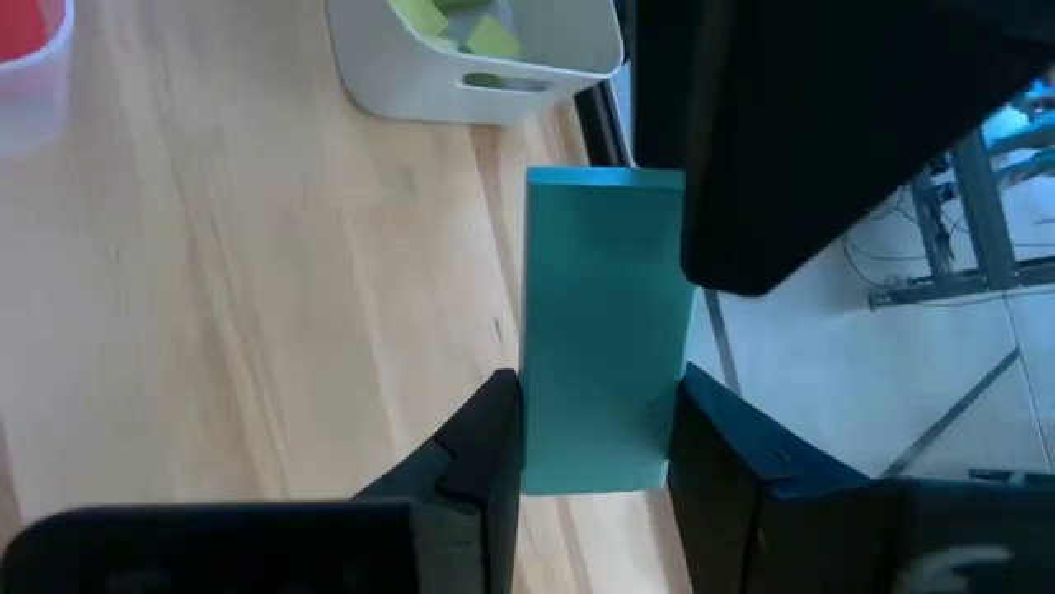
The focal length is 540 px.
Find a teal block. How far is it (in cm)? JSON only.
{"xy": [605, 286], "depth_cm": 8.7}
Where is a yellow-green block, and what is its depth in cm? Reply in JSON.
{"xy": [492, 42], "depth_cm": 30.8}
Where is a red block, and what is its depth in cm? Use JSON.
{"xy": [23, 38], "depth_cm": 18.7}
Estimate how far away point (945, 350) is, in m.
3.025
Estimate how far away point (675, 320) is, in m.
0.090
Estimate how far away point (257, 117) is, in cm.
25.6
